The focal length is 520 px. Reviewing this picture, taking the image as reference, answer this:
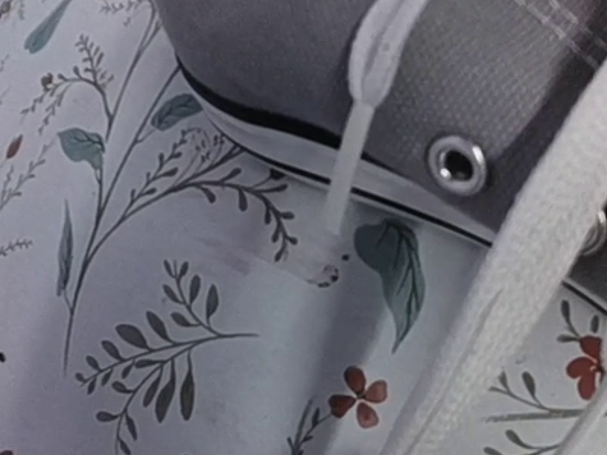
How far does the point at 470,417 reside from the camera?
0.311 ft

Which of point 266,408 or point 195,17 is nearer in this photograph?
point 195,17

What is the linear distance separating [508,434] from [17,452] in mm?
140

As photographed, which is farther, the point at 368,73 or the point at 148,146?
the point at 148,146

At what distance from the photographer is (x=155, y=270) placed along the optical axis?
0.132 meters

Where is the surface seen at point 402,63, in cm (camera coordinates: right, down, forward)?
(1.2, -2.1, 6.2)

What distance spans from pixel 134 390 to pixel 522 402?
0.093 metres

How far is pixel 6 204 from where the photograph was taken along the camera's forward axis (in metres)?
0.165

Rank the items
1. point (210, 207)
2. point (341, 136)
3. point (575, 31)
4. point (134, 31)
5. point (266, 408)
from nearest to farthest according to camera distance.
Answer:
point (575, 31), point (341, 136), point (266, 408), point (210, 207), point (134, 31)

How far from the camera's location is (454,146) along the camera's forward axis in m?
0.061

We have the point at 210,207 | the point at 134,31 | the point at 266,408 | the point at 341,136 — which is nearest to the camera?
the point at 341,136

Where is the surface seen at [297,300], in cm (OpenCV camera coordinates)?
(-0.1, 1.6, 11.6)

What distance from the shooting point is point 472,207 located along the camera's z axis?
0.065m

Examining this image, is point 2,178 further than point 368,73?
Yes

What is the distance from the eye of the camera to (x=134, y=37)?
16.5 cm

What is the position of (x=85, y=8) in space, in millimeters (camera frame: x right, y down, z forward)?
(-89, -87, 184)

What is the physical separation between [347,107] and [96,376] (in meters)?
0.104

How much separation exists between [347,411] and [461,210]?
0.187ft

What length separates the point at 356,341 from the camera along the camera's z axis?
0.354ft

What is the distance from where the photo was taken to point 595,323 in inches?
3.59

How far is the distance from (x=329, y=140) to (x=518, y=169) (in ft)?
0.103

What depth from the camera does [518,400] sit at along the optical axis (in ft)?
0.303

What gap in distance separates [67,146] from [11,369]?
0.074m
